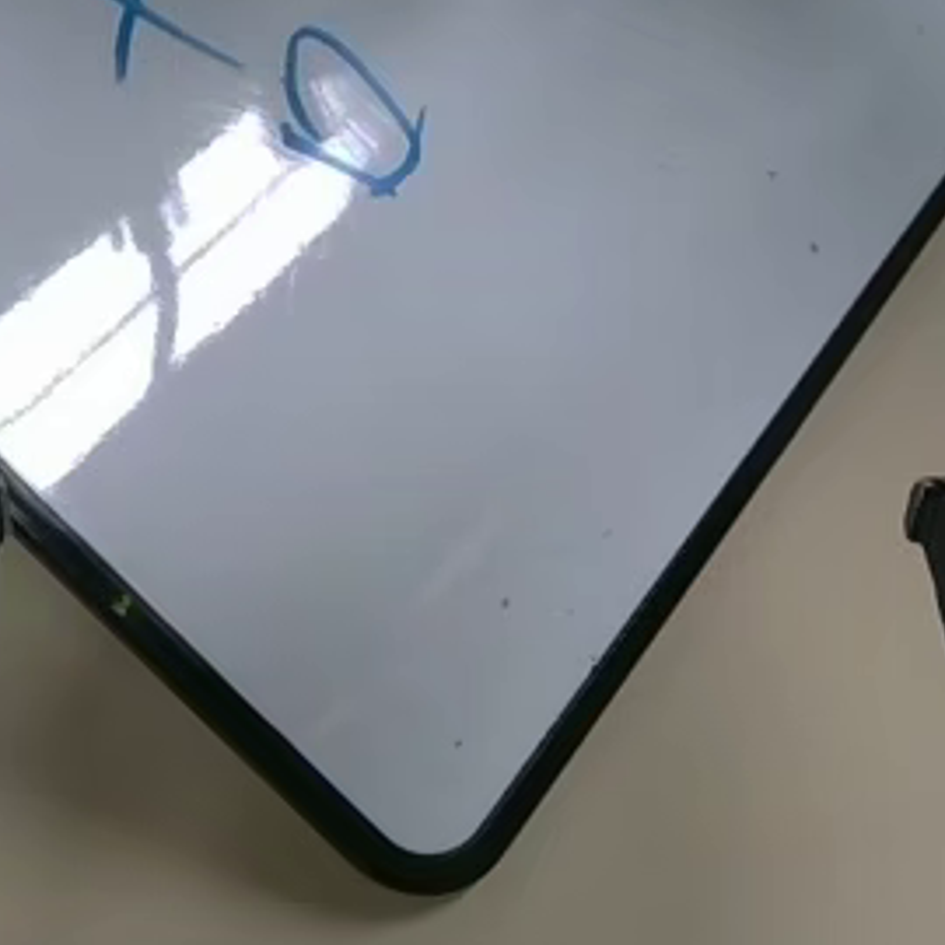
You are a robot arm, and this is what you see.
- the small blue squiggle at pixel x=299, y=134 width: 24 mm.
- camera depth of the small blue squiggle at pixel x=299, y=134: 201 mm.
